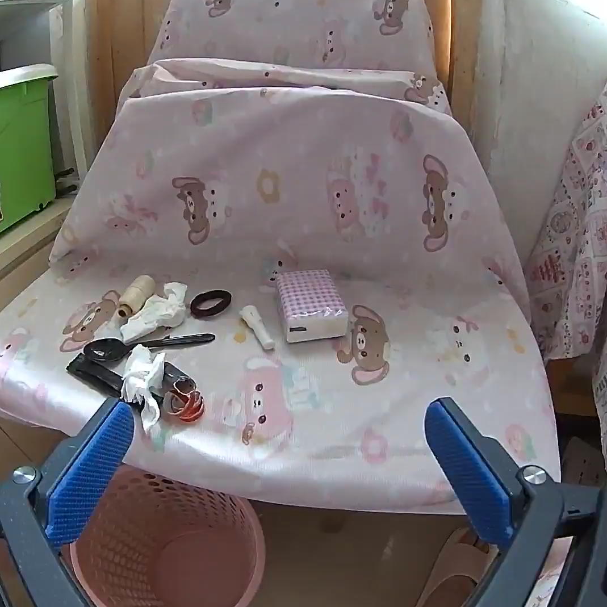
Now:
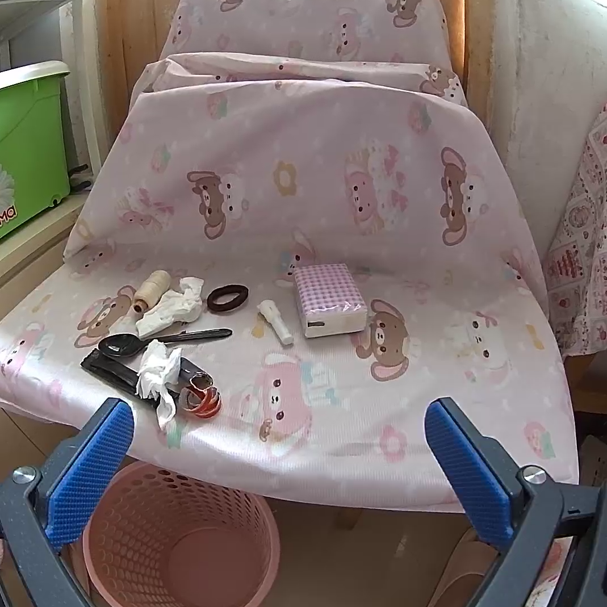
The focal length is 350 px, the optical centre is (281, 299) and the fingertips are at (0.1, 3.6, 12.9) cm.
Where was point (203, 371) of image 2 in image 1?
[186, 375]
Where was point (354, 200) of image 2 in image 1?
[336, 207]
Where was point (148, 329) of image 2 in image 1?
[132, 334]
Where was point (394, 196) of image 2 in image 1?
[375, 203]
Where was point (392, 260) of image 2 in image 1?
[373, 266]
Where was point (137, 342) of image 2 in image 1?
[121, 346]
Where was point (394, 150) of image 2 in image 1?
[376, 158]
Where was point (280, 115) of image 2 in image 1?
[264, 122]
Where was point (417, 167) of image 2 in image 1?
[399, 174]
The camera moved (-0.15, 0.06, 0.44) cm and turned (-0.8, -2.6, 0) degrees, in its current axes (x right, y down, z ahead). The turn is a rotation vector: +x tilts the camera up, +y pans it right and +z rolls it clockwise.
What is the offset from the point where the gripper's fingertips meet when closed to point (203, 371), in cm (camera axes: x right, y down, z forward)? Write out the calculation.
In image 1: (186, 375)
Lens distortion: small
With the camera's turn undone = (186, 375) rotated by (0.8, 2.6, 0) degrees = (203, 369)
Disparity in y = 369 − 371 = -2 px, too small to triangulate
Depth by eye ≈ 23.6 cm
Right of the camera ≈ -5.5 cm
Down from the camera ≈ 5.0 cm
Offset = (right, down, depth) − fingertips = (-5.5, 5.0, 23.6) − (0.1, 3.6, 12.9) = (-5.6, 1.4, 10.7) cm
Between the fingers? no
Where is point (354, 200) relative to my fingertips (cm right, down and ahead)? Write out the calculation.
In image 1: (336, 207)
Lens distortion: small
With the camera's turn undone = (336, 207) rotated by (0.8, 2.6, 0) degrees = (353, 201)
Disparity in x = 353 − 354 = -1 px, too small to triangulate
Depth by eye ≈ 33.0 cm
Right of the camera ≈ 7.2 cm
Down from the camera ≈ -9.8 cm
Offset = (right, down, depth) − fingertips = (7.2, -9.8, 33.0) − (0.1, 3.6, 12.9) = (7.1, -13.4, 20.1) cm
Between the fingers? no
